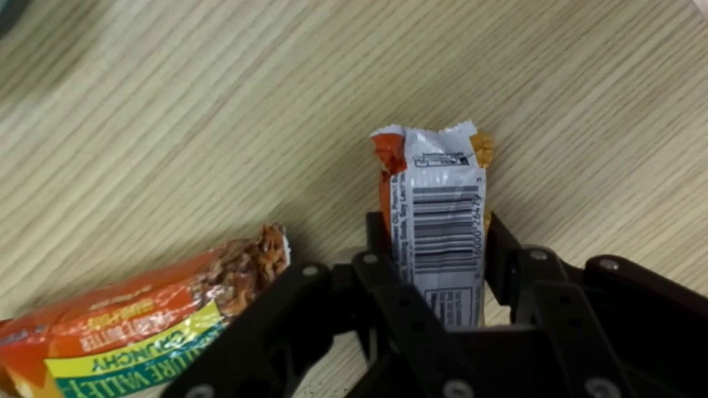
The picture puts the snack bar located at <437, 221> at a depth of 6 inches.
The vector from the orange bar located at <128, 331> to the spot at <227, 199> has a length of 2 inches.
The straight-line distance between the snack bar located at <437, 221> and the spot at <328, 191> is 2 inches.
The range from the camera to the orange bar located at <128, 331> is 6 inches.
